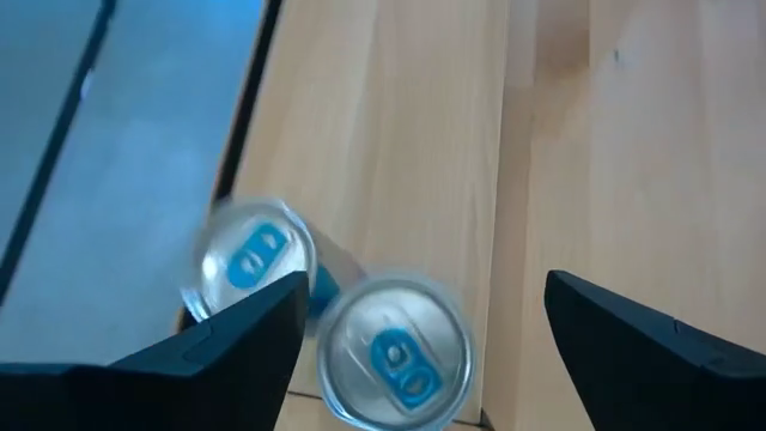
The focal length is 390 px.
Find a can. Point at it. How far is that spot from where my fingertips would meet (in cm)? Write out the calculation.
Where the fingertips would meet: at (422, 287), depth ≈ 11.0 cm
Can: at (395, 346), depth ≈ 12.2 cm
Forward = object depth - fingertip depth = 12.2 - 11.0 = 1.2 cm
Right of the fingertips ≈ -0.7 cm
Down from the fingertips ≈ 2.1 cm
Distance = √(forward² + right² + down²) = √(1.2² + (-0.7)² + 2.1²) = 2.5 cm
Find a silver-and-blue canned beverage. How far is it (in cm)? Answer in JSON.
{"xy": [259, 243], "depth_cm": 13.8}
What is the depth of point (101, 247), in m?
1.242
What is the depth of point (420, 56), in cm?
31.2
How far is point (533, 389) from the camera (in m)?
0.274
